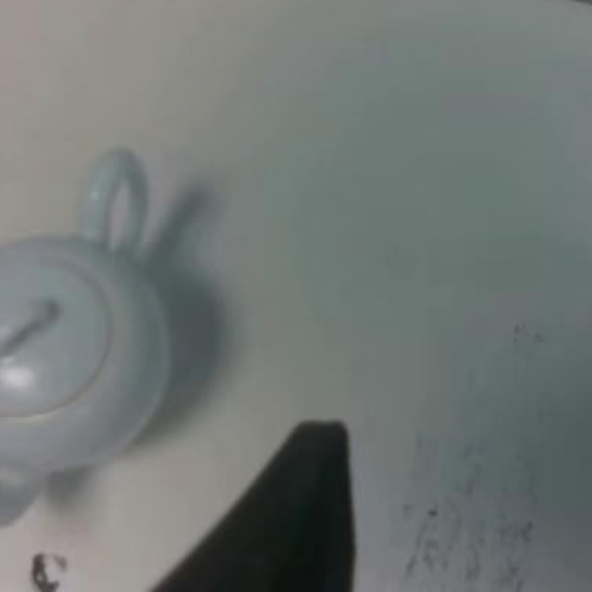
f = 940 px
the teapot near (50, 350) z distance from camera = 26.4 centimetres
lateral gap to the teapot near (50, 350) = Left by 11.2 centimetres
